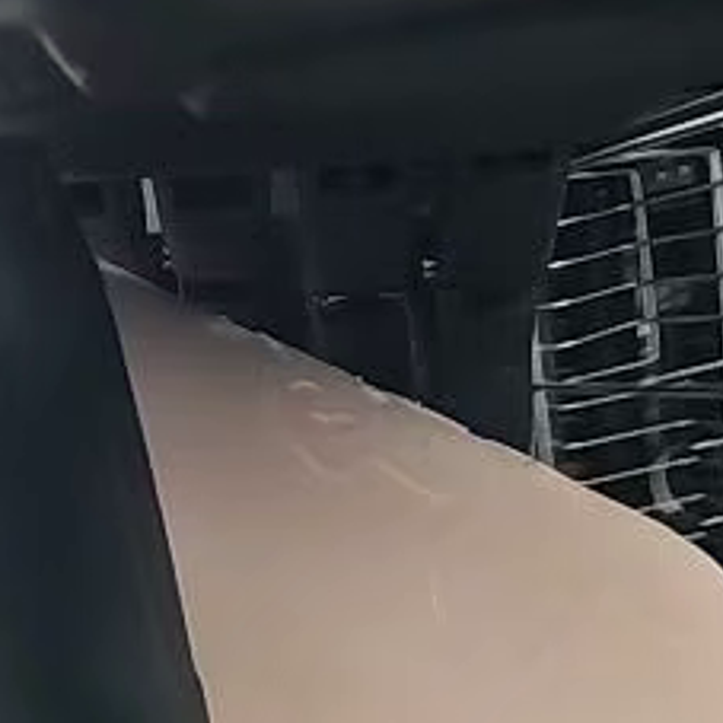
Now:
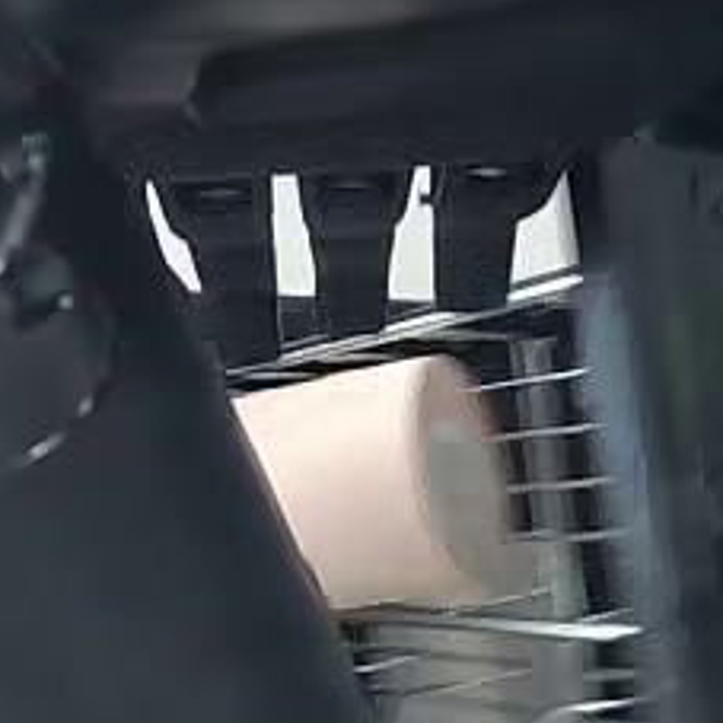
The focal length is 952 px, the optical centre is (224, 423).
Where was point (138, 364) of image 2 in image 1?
on the gripper
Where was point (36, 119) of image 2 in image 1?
on the gripper
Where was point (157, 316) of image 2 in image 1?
on the gripper
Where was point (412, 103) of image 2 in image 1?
on the gripper
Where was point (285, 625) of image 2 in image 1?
on the gripper
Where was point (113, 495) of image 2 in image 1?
on the gripper
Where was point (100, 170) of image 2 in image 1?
on the gripper
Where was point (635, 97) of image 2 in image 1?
on the gripper
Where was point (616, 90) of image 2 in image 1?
on the gripper
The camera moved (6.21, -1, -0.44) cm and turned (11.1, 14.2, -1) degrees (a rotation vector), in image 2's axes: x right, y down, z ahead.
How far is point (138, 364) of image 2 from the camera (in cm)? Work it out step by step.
Match in image 1: it moves with the camera, so can't triangulate
Depth ≈ 6.0 cm
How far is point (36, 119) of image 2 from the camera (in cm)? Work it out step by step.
Match in image 1: it moves with the camera, so can't triangulate
Depth ≈ 5.8 cm
